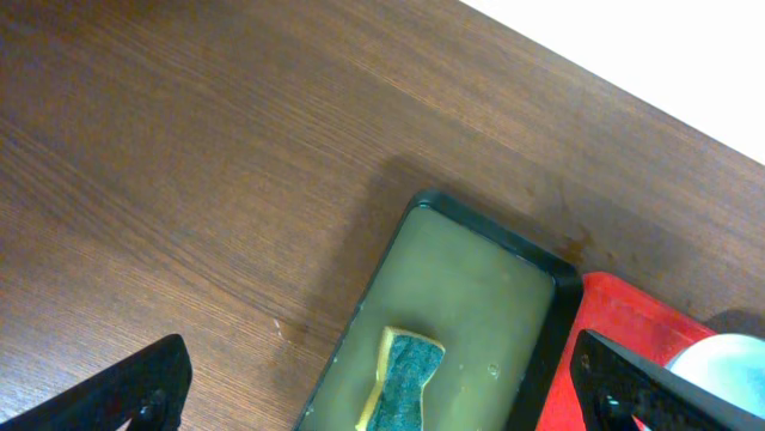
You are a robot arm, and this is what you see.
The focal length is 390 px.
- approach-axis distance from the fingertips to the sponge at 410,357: 18.1 centimetres
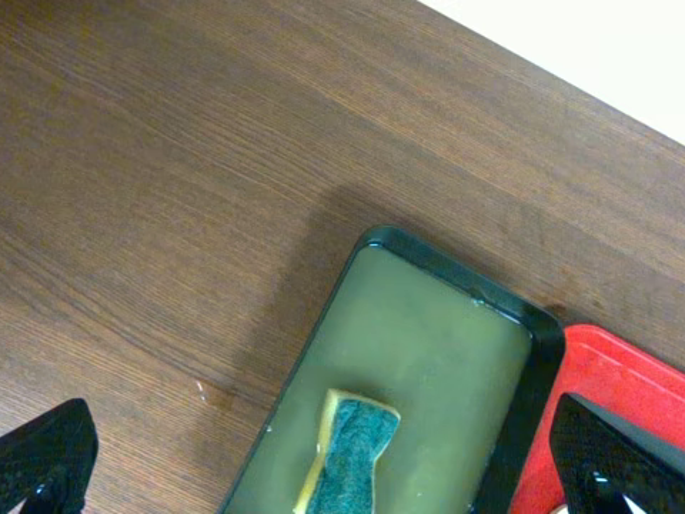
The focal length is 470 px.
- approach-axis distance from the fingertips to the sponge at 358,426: 18.1 centimetres
